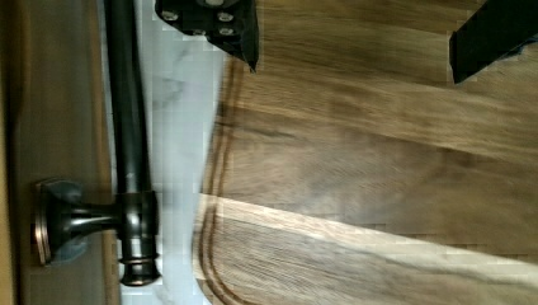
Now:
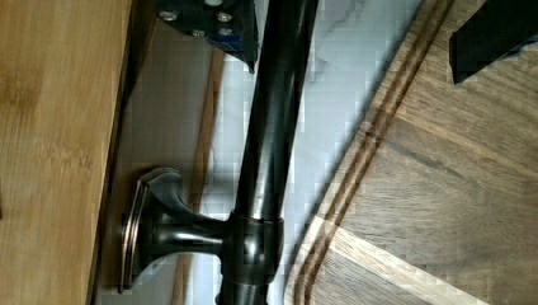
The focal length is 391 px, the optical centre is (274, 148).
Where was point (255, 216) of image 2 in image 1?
[130, 191]
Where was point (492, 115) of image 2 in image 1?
[302, 88]
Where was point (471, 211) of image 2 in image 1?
[307, 159]
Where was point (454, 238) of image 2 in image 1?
[301, 181]
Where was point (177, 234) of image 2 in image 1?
[78, 219]
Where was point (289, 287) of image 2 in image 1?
[194, 253]
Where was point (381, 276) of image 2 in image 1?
[258, 224]
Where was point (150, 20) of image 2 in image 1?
[20, 77]
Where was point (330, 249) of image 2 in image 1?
[218, 216]
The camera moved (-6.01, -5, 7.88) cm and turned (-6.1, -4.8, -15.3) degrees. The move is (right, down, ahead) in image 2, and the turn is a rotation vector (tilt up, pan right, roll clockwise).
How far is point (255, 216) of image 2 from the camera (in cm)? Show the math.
Same point in image 1: (130, 191)
Lens distortion: small
With the camera's turn undone = (130, 191) rotated by (6.1, 4.8, 15.3) degrees = (165, 115)
Disparity in y = 115 - 216 = -101 px
Pixels from centre = 115 - 148 = -33 px
Depth = (focal length * move down - pixels from centre * move ahead) / disparity = (391 * (-5) - (-33) * 7.88) / (-101) = (-1955 - (-260.04)) / (-101) = -1694.96 / (-101) = 16.8 cm
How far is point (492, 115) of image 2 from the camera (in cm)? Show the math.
Same point in image 1: (302, 88)
Lens distortion: small
With the camera's turn undone = (302, 88) rotated by (6.1, 4.8, 15.3) degrees = (357, 58)
Disparity in x = 357 - 492 = -135 px
Pixels from centre = 357 - 274 = 83 px
Depth = (focal length * move right - pixels from centre * move ahead) / disparity = (391 * (-6.01) - 83 * 7.88) / (-135) = (-2349.91 - 654.04) / (-135) = -3003.95 / (-135) = 22.3 cm
